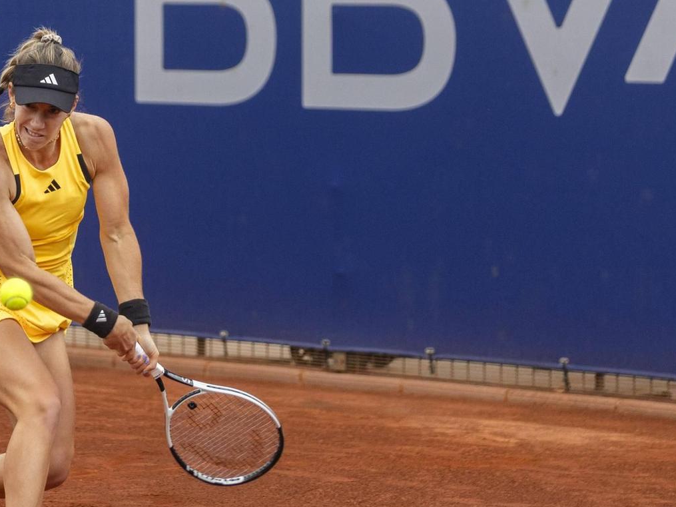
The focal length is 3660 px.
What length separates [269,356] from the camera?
19161mm

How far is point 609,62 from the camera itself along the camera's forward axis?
17.1 metres

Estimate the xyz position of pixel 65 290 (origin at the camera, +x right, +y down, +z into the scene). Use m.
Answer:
(-0.78, 0.11, 10.47)

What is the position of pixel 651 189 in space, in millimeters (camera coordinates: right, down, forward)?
(1447, -296, 16981)

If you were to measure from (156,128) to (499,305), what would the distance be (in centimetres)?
245

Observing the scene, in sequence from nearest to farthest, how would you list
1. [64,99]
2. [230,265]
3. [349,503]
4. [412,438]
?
[64,99] < [349,503] < [412,438] < [230,265]

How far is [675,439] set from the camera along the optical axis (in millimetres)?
16164

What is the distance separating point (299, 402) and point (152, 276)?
1.85 metres

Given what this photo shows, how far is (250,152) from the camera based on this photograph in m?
18.8

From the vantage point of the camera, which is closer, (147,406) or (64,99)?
(64,99)

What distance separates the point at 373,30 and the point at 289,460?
11.9 feet

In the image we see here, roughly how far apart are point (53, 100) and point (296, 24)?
8.30 metres

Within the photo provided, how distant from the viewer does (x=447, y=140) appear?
58.6ft

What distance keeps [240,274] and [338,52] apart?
141cm

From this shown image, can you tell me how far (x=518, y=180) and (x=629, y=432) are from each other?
1.65 m

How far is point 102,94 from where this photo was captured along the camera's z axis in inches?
769

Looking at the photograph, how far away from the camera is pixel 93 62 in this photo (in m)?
19.6

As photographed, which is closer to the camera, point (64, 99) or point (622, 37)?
point (64, 99)

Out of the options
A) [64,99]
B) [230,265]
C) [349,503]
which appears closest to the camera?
[64,99]

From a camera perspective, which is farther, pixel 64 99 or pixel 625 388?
pixel 625 388

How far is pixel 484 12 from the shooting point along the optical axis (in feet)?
57.9

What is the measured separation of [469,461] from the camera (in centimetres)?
1513

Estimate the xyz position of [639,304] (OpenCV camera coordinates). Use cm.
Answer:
(141, 24, 1716)
